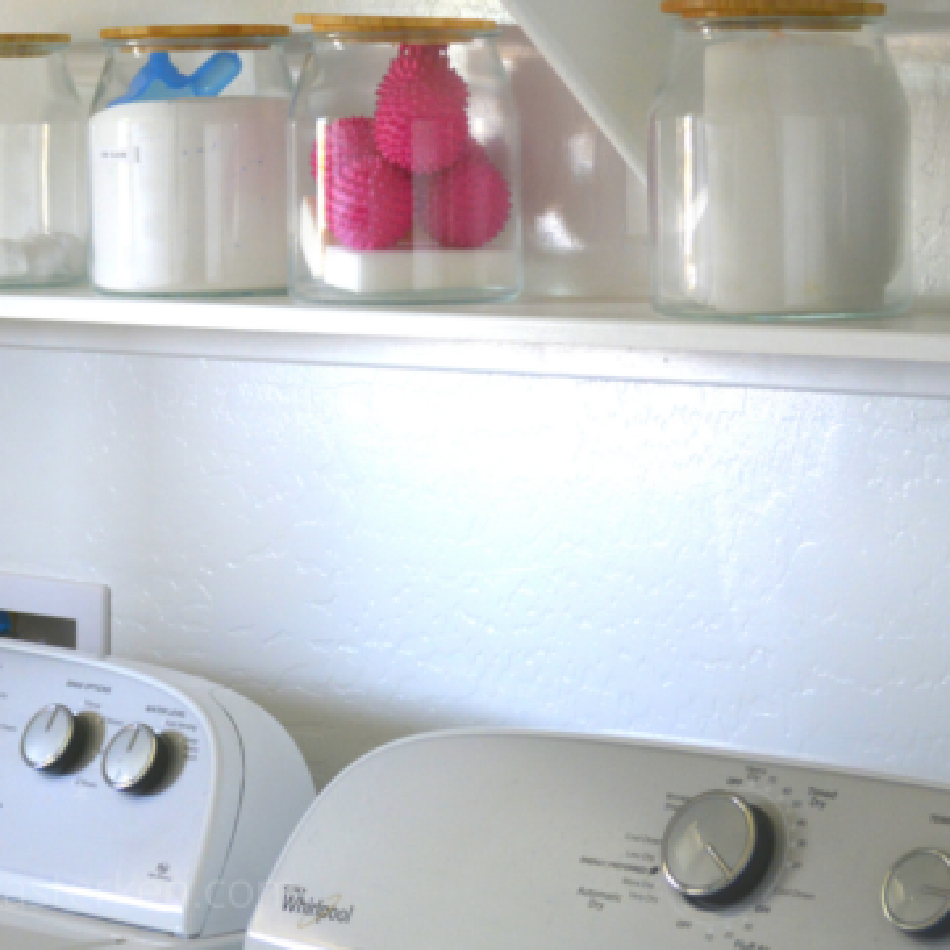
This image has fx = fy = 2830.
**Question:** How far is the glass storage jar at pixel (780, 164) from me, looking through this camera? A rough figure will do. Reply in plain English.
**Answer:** In camera coordinates, the glass storage jar at pixel (780, 164) has a depth of 2.1m.

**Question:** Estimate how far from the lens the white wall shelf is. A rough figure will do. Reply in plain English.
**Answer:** The scene depth at the white wall shelf is 2.4m.

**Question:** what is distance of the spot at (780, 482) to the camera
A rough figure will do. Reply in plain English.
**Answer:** The distance from the camera to the spot at (780, 482) is 2.4m.

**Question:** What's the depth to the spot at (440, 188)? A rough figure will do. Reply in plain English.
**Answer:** The distance between the lens and the spot at (440, 188) is 2.3m.

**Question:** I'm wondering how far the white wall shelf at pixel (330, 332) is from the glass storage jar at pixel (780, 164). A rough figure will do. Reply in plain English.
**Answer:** The glass storage jar at pixel (780, 164) and the white wall shelf at pixel (330, 332) are 0.5m apart.

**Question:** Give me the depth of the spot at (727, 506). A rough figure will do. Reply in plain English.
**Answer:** In this image, the depth of the spot at (727, 506) is roughly 2.4m.

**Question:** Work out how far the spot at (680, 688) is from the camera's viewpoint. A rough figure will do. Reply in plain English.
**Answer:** The spot at (680, 688) has a depth from the camera of 2.4m.

